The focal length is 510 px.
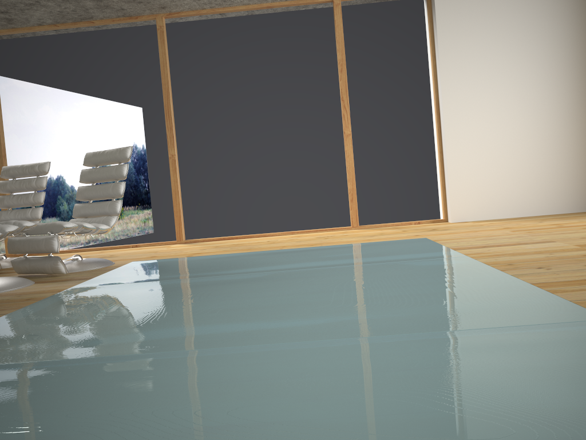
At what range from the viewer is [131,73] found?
5424 mm

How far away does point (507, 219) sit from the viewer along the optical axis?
5099 mm

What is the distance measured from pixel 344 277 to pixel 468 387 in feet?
5.02

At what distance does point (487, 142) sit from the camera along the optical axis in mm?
5169

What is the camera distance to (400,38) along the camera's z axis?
5.31 m

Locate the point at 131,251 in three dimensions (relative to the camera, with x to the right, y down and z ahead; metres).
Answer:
(-1.60, 0.47, 5.05)

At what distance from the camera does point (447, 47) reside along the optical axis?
16.9 ft

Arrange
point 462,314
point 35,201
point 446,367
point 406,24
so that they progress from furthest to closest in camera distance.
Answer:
1. point 406,24
2. point 35,201
3. point 462,314
4. point 446,367

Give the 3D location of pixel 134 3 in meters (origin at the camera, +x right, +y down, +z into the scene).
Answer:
(-1.57, -1.99, 5.02)

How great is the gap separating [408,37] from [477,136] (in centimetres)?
125

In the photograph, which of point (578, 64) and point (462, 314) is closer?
point (462, 314)

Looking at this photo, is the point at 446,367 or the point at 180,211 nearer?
the point at 446,367

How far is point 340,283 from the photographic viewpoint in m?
2.53

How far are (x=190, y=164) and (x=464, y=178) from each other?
2.87 meters

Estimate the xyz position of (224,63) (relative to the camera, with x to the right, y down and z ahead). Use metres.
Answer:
(-0.73, -1.50, 5.39)

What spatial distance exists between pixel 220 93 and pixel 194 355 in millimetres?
4194

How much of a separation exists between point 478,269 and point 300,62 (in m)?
3.44

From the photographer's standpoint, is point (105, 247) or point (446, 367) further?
point (105, 247)

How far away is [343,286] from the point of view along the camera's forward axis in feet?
7.99

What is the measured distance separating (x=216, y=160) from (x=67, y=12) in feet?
6.85

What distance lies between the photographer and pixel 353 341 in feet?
5.19

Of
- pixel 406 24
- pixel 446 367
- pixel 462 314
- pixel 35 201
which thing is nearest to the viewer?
pixel 446 367

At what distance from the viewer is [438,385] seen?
1194 mm
